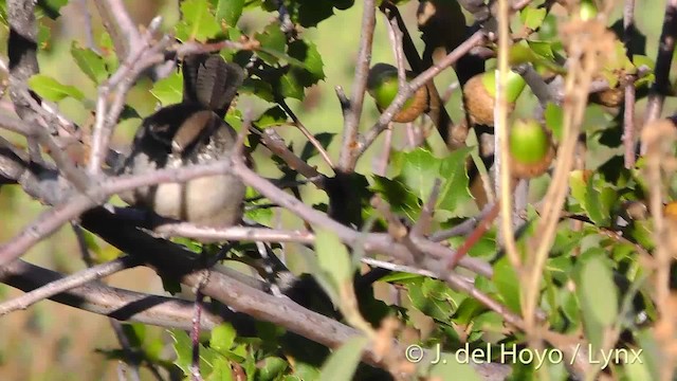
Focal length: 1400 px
### Am I right that the bird is wider than 120 millimeters? Answer yes or no.
No.

### Report the point-to-point distance between the green acorn @ (488, 95) and the bird @ (190, 147).
About 143 millimeters.

### the green acorn @ (488, 95), width
About 23 millimeters.

### i need the depth for the bird
About 654 millimeters.

